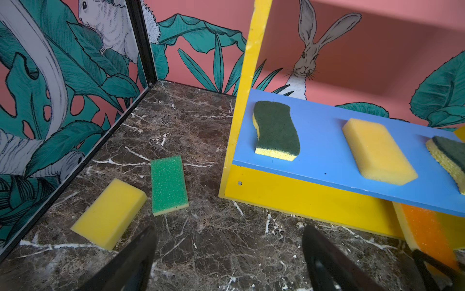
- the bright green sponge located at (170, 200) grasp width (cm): 6.6
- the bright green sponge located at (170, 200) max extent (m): 0.114
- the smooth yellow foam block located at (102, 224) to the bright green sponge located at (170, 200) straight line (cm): 11.3
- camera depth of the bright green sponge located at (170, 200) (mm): 331
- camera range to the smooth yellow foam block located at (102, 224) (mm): 281
